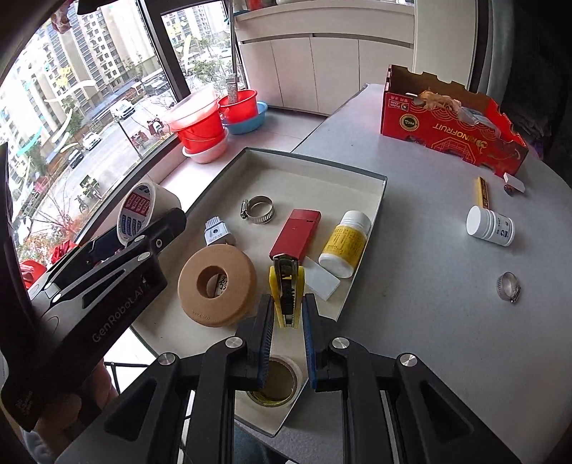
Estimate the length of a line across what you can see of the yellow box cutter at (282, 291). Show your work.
Real size: about 1.8 cm
Opposite edges: (270, 291), (303, 291)
Size in the image = 303 - 270 = 33 px
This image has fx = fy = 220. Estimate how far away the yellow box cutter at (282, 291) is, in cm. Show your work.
Distance = focal length * real size / size in the image = 220 * 1.8 / 33 = 12.0 cm
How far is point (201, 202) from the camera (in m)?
0.263
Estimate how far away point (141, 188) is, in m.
0.138
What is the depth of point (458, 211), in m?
0.233
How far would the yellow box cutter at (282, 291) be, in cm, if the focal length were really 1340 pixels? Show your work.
Distance = focal length * real size / size in the image = 1340 * 1.8 / 33 = 73.1 cm
